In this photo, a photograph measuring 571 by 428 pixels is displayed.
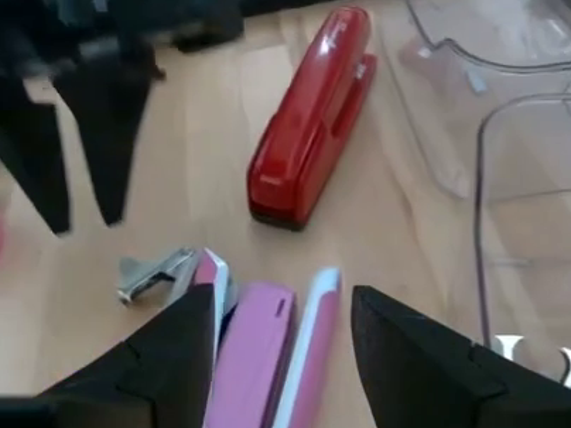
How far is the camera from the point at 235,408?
0.664 feet

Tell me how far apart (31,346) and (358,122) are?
0.270 metres

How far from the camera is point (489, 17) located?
411mm

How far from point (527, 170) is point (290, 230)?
15.7 cm

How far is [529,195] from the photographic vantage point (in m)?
0.296

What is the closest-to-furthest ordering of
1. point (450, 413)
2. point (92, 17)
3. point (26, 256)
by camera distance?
point (450, 413) < point (92, 17) < point (26, 256)

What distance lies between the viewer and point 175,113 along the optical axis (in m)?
0.378

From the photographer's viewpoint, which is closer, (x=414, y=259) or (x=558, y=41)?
(x=414, y=259)

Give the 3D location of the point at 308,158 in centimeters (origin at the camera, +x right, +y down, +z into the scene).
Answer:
(1.3, -3.3, 27.9)

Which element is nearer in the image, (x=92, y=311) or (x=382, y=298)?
(x=382, y=298)

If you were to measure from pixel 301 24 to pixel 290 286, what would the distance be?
0.276 meters

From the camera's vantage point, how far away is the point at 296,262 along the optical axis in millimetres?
282

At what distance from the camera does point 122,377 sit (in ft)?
0.197

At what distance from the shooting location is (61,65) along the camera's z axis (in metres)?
0.202

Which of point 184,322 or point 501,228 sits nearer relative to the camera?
point 184,322

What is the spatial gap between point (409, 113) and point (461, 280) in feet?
0.461

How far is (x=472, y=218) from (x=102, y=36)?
23.0cm

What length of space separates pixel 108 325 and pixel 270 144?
0.483 ft

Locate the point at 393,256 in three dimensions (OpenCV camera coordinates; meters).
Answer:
(0.064, 0.025, 0.279)

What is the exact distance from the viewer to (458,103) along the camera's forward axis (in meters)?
0.352

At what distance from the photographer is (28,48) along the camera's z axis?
196 mm

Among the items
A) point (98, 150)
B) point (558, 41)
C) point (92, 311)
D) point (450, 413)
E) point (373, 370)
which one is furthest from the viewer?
point (558, 41)

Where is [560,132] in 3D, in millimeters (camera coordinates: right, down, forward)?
(183, -55, 324)
